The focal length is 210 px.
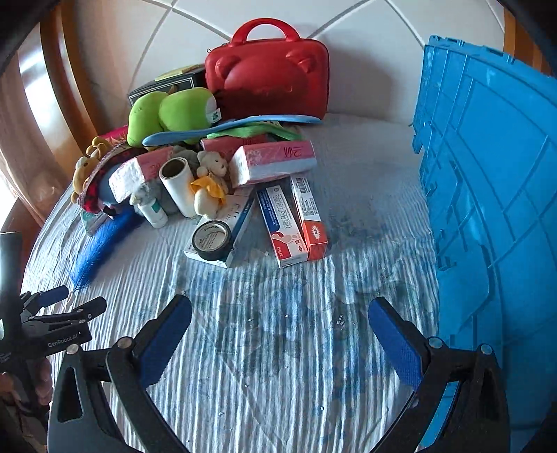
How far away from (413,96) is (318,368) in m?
0.745

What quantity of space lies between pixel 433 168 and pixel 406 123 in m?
0.484

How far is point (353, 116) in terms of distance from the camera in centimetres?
55.0

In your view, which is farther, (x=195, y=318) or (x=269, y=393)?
(x=195, y=318)

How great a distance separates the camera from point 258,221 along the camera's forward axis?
0.330 metres

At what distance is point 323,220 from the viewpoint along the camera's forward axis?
1.064 ft

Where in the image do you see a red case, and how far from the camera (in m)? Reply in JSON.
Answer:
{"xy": [268, 80], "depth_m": 0.383}

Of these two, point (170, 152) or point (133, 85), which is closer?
point (170, 152)

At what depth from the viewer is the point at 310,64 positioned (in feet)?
1.158

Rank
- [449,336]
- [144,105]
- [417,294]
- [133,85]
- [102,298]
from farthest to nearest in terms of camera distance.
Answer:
[133,85] → [144,105] → [417,294] → [102,298] → [449,336]

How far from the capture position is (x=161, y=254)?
306mm

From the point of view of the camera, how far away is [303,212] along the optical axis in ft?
0.932

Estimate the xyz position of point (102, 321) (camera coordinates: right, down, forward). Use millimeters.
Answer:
(-281, 136, 237)

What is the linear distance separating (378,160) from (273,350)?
1.381 feet

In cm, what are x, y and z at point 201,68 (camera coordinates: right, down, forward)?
(-21.7, -47.0, 43.8)

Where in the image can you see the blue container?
[494, 194]

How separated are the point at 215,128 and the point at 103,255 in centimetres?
31.1

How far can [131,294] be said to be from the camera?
266mm

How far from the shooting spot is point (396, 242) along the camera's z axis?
29.4cm
